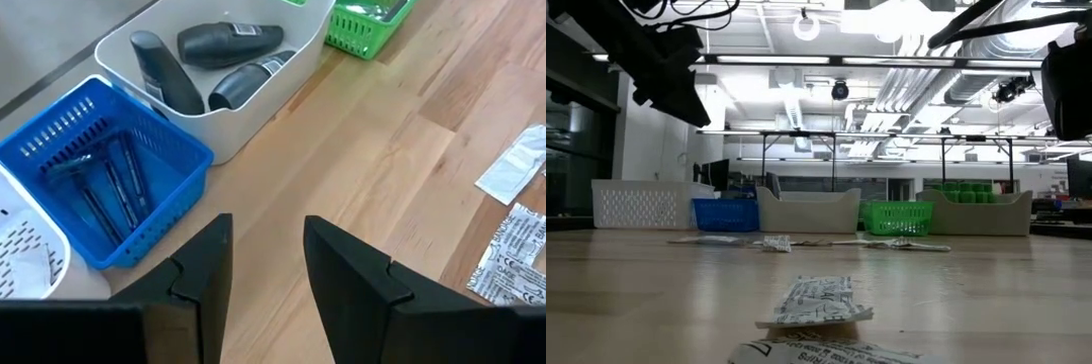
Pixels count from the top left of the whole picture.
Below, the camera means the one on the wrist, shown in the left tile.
The z-distance from the camera to the blue razor basket located at (151, 151) is 32.5 centimeters.
The blue razor basket located at (151, 151) is positioned to the gripper's left.
